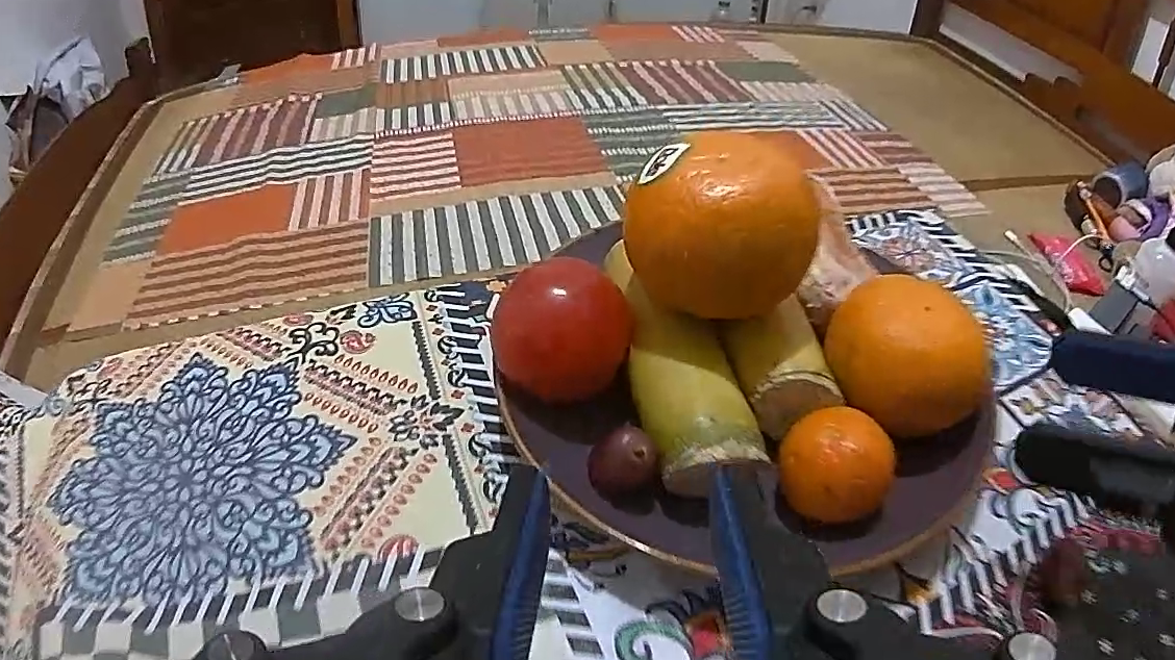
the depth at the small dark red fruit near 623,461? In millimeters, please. It's 185 mm away.
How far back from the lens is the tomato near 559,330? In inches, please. It's 8.1 in away.
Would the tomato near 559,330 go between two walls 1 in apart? No.
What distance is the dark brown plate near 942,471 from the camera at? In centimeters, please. Roughly 20.6 cm from the viewpoint.
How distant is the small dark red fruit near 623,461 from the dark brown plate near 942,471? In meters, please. About 0.115 m apart.
